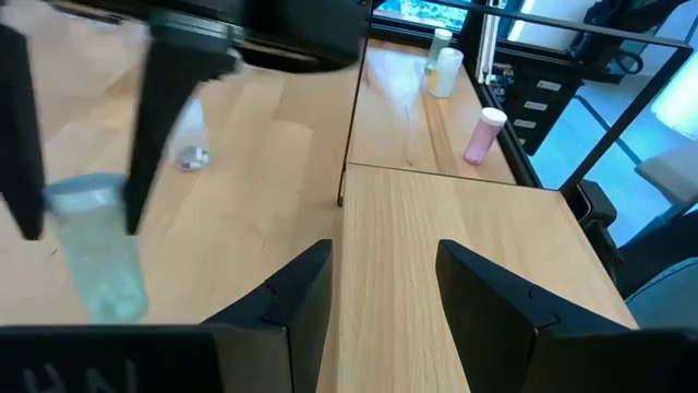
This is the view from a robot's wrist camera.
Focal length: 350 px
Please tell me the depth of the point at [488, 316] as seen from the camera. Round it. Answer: About 7 centimeters.
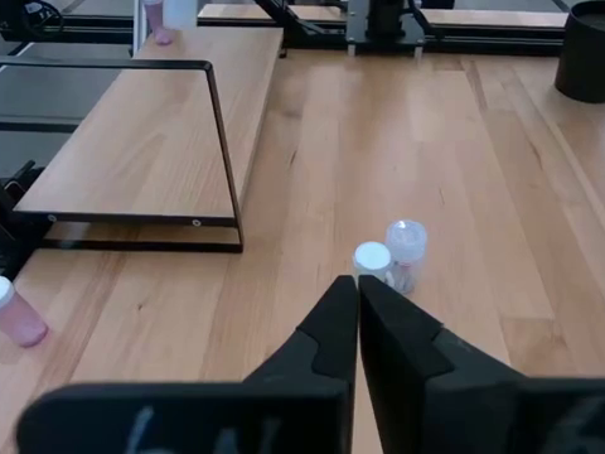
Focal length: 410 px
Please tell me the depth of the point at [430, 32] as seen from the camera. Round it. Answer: About 66 centimeters.
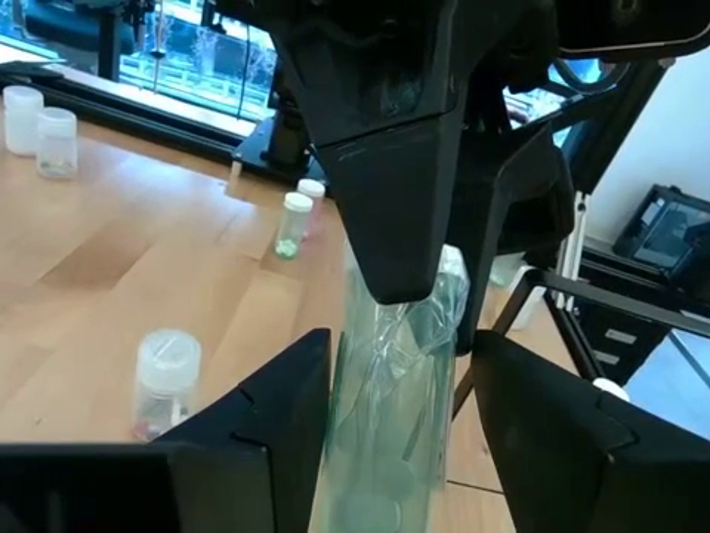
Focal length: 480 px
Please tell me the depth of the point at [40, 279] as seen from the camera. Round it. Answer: About 36 centimeters.
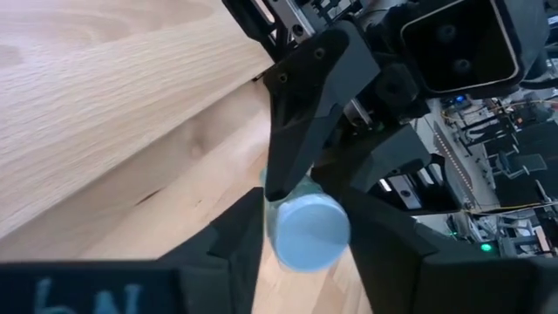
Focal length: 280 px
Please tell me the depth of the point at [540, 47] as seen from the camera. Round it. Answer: About 13 centimeters.
